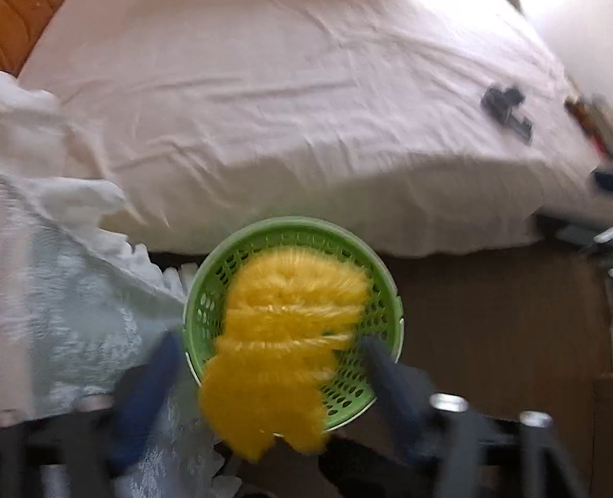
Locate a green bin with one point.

[214, 282]

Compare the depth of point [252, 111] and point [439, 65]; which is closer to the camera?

point [252, 111]

